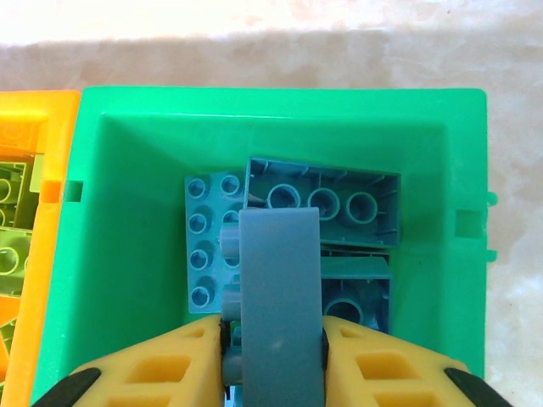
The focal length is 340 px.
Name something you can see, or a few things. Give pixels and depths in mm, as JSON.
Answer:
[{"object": "green bin", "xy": [127, 237], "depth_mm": 119}, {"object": "blue brick", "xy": [278, 280], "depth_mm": 78}]

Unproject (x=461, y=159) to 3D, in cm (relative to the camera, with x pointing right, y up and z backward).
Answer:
(4.7, 1.2, -8.3)

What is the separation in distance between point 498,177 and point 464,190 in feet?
0.300

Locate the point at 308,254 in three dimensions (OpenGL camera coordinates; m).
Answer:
(0.008, -0.011, -0.077)

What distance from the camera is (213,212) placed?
0.144m

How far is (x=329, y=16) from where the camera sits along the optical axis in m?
0.179

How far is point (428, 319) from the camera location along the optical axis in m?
0.089

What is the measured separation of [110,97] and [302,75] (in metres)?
0.105

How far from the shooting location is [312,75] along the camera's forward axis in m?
0.177

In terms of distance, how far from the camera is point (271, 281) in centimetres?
7.8

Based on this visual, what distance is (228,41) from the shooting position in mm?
189

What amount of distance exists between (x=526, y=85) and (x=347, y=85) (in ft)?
0.271

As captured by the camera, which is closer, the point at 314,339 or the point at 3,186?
the point at 314,339

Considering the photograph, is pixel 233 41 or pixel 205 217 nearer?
pixel 205 217

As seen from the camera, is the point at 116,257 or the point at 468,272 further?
the point at 116,257

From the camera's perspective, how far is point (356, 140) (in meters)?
0.099

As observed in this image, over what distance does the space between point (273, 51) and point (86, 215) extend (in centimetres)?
13.3

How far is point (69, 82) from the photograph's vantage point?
20.7cm
